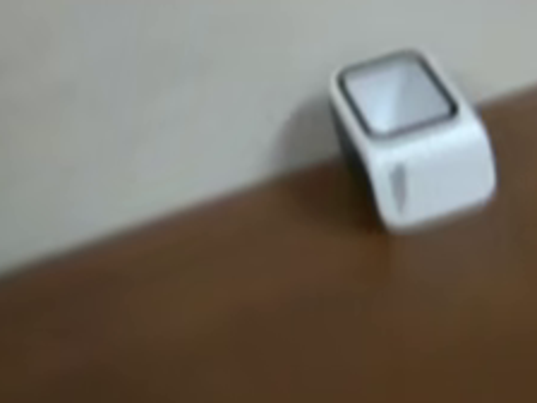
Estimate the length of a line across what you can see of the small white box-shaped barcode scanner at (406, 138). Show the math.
Actual size ~ 9.5 cm
Edge pixels: (351, 158), (476, 114)
Size in the image = sqrt((476 - 351)**2 + (158 - 114)**2) = 133 px
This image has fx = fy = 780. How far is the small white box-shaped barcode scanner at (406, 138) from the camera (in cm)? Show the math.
Distance = focal length * actual size / size in the image = 780 * 9.5 / 133 = 55.7 cm
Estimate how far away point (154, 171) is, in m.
0.67
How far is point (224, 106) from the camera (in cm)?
65.7
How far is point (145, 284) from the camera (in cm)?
60.3
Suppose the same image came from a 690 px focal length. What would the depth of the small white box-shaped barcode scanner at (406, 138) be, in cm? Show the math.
Distance = focal length * actual size / size in the image = 690 * 9.5 / 133 = 49.3 cm
